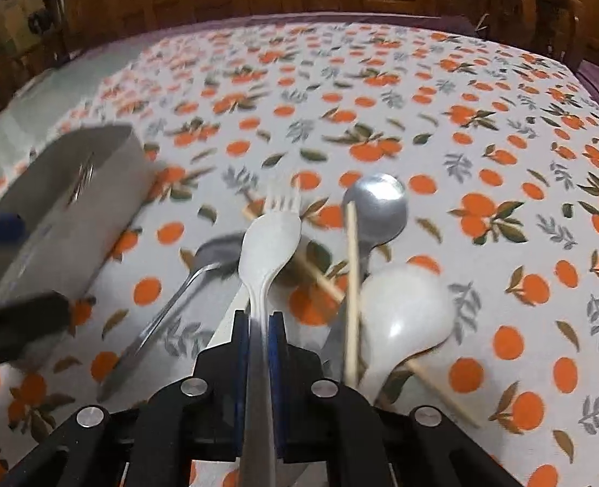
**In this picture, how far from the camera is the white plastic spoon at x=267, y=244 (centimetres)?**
I'd estimate 16.0 cm.

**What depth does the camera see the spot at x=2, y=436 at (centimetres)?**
I'd estimate 12.6 cm.

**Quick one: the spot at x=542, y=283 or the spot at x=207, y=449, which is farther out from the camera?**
The spot at x=542, y=283, I'd say.

